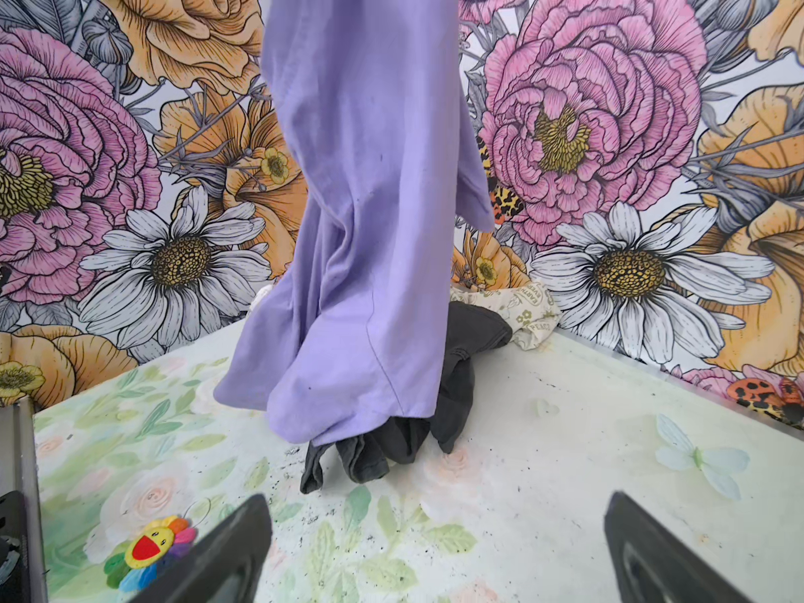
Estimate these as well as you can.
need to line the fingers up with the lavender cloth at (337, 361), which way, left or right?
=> Left.
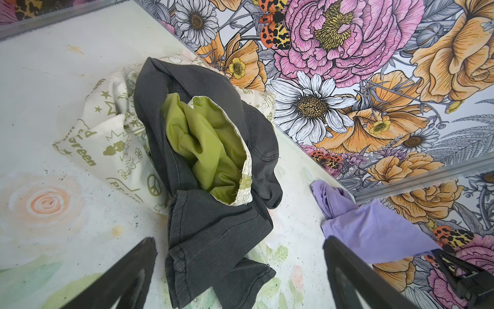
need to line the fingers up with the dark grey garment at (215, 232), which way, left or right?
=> Left.
